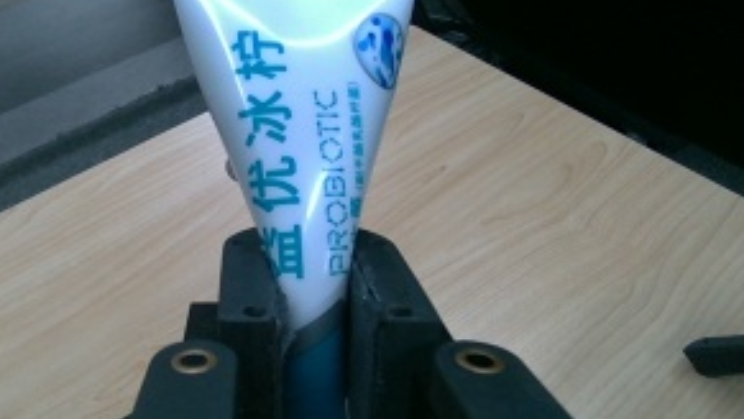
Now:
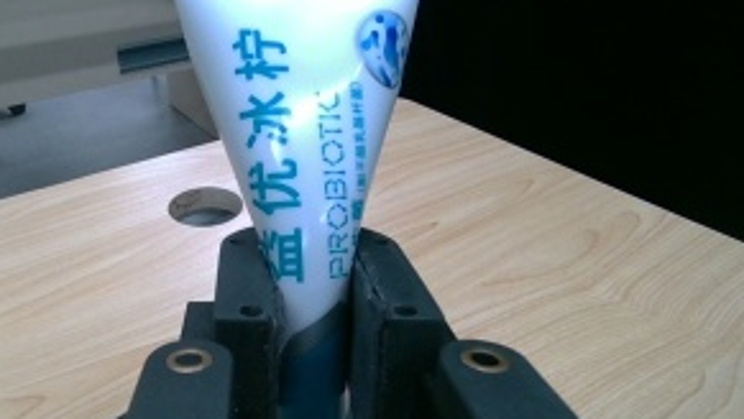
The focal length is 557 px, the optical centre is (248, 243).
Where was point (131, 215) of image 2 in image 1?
[197, 179]
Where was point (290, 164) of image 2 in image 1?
moved
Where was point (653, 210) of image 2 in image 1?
[618, 139]
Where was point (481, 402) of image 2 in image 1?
on the gripper
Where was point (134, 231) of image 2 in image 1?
[203, 194]
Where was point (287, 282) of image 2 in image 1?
moved
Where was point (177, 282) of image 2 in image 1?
hidden
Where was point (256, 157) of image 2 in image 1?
moved
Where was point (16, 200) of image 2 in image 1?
[97, 171]
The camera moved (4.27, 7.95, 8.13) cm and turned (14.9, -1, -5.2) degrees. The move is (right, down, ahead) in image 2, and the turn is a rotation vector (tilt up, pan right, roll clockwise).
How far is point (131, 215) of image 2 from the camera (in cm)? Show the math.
In image 1: (197, 179)
Lens distortion: small
Without the rotation = (197, 179) rotated by (-14.9, 1, 5.2) degrees = (206, 321)
Disparity in y = 321 - 215 = 106 px
Pixels from centre = 321 - 243 = 78 px
Depth = (focal length × move down - pixels from centre × move ahead) / disparity = (557 × 7.95 - 78 × 8.13) / 106 = (4428.15 - 634.14) / 106 = 3794.01 / 106 = 35.8 cm
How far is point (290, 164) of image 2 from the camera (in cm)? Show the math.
In image 1: it moved, so can't triangulate
Depth by eye ≈ 8.6 cm
